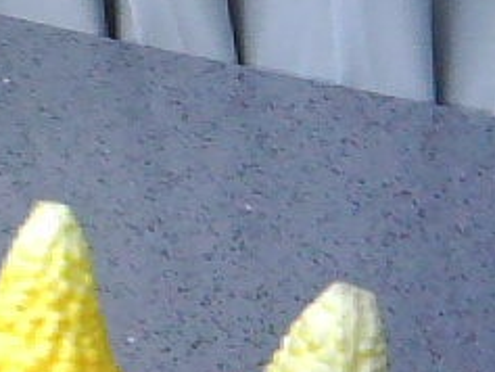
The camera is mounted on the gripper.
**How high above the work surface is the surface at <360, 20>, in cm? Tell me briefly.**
The surface at <360, 20> is 4.7 cm above the work surface.

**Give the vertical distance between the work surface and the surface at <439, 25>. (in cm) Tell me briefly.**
The surface at <439, 25> is 4.0 cm above the work surface.

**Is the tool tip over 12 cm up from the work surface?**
yes

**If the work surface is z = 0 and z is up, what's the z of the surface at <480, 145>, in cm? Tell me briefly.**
Relative to the work surface, the height of the surface at <480, 145> is 0.0 cm.

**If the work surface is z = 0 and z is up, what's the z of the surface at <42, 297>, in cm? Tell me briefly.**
The surface at <42, 297> is 19.3 cm above the work surface.

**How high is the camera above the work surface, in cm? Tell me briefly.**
The camera is 34.7 cm above the work surface.

